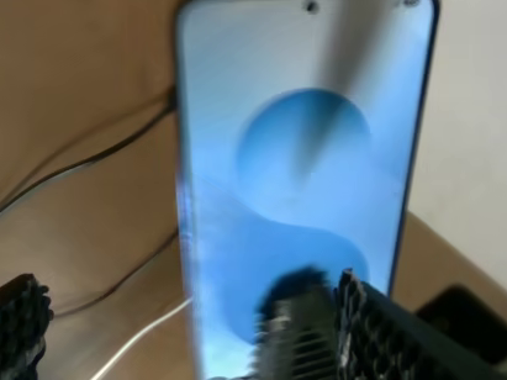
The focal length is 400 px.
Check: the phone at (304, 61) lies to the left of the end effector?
No

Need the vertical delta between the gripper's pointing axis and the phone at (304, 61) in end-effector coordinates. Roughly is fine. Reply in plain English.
Looks like 48 millimeters up.

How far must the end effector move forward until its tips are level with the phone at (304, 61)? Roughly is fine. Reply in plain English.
Still 39 millimeters.

